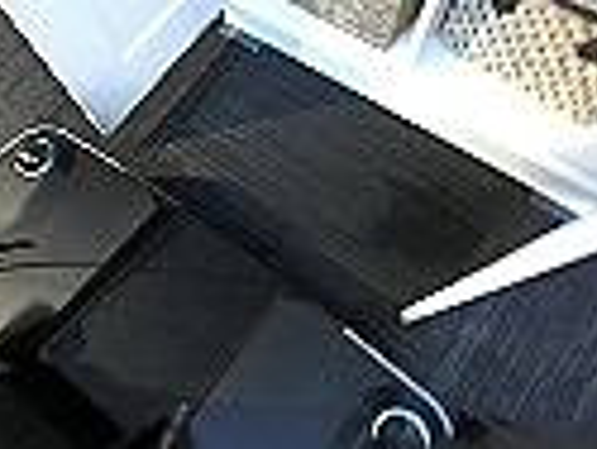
Operator: What distance is the open doors @ [112, 54] from the camera at? Use centimetres. Number only.
Robot: 68.8
Operator: Find the distance between the point at [21, 379] and the camera. Use centimetres. Number only.
Robot: 38.3
Operator: What's the 3D distance the point at [250, 54] to the open doors @ [112, 54]? Use centimetres. Number only.
Robot: 30.6
Operator: the depth at the point at [112, 45]? Use centimetres. Number only.
Robot: 66.8
